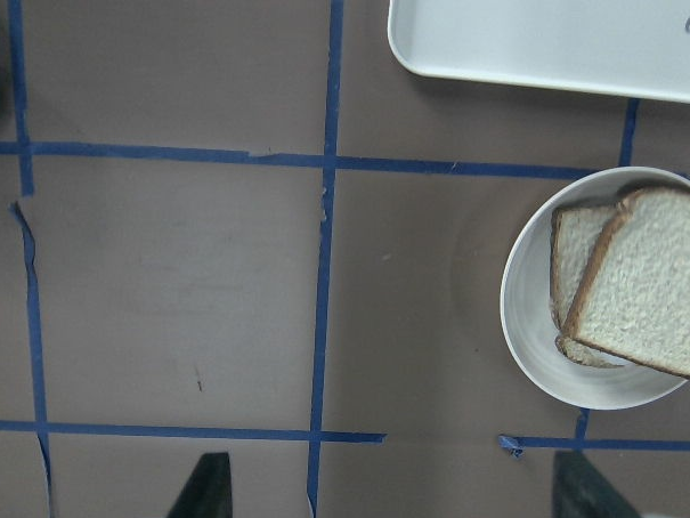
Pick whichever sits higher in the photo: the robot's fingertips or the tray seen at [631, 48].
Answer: the tray seen at [631, 48]
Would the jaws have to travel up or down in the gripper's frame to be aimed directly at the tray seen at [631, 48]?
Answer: up
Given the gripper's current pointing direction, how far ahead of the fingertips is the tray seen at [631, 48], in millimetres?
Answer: 272 mm
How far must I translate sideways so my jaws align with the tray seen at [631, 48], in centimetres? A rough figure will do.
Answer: 21 cm right
